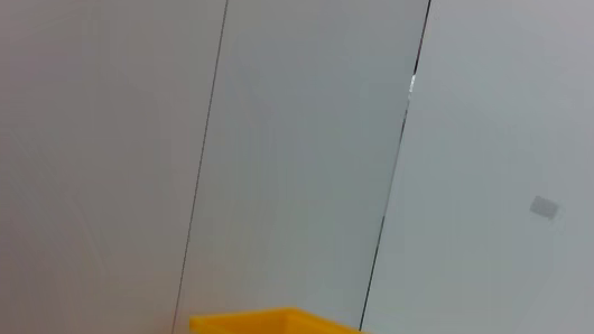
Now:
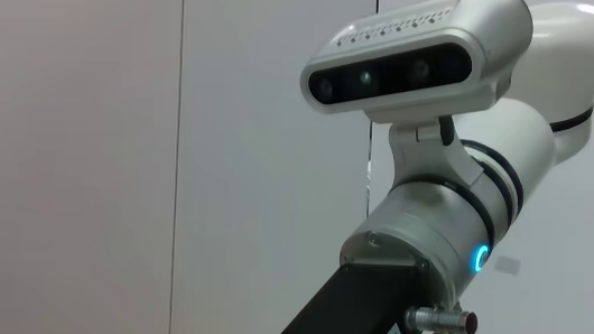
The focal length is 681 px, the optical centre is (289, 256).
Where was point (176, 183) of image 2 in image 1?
[216, 67]
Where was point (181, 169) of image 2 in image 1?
[223, 52]
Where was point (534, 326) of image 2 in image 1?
[560, 276]
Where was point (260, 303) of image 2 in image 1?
[283, 213]
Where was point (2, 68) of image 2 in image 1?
out of view
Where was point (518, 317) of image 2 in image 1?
[545, 264]
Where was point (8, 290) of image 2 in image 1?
[24, 163]
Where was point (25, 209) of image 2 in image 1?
[51, 70]
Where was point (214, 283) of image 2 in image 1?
[241, 185]
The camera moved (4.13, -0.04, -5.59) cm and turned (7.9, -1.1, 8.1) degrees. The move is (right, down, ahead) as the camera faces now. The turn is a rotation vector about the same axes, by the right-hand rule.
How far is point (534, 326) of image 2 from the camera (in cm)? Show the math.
Match in image 1: (560, 276)
Lens distortion: small
Corrected for the turn = (560, 276) rotated by (-7.9, 1.1, -8.1) degrees = (585, 331)
Disparity in x = 585 − 534 = 51 px
Pixels from centre = 585 − 289 = 296 px
Depth = (focal length × move right − pixels from centre × move ahead) ÷ disparity = (681 × 4.13 − 296 × (-5.59)) ÷ 51 = (2812.53 − (-1654.64)) ÷ 51 = 4467.17 ÷ 51 = 87.6 cm
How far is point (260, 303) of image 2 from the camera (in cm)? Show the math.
Match in image 1: (283, 213)
Lens distortion: small
Corrected for the turn = (283, 213) rotated by (-7.9, 1.1, -8.1) degrees = (297, 307)
Disparity in x = 297 − 260 = 37 px
Pixels from centre = 297 − 289 = 8 px
Depth = (focal length × move right − pixels from centre × move ahead) ÷ disparity = (681 × 4.13 − 8 × (-5.59)) ÷ 37 = (2812.53 − (-44.72)) ÷ 37 = 2857.25 ÷ 37 = 77.2 cm
